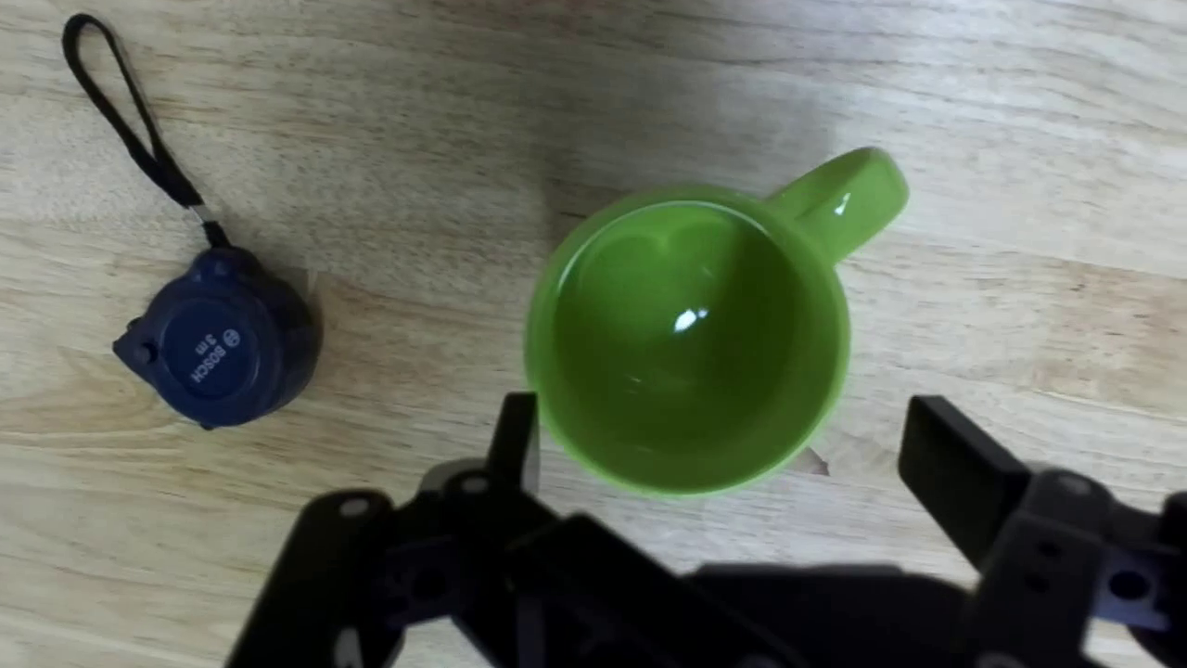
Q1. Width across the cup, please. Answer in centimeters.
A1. 8.5 cm

